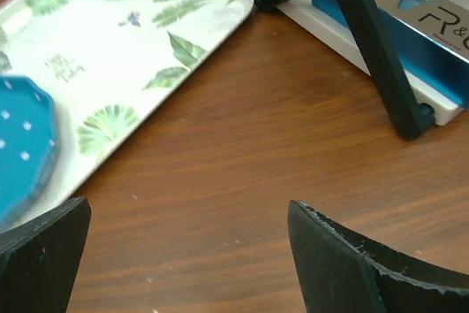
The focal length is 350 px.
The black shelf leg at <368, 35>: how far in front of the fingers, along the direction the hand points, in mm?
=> 164
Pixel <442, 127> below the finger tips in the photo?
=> nope
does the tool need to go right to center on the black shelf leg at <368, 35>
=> yep
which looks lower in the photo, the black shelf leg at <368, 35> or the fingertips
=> the fingertips
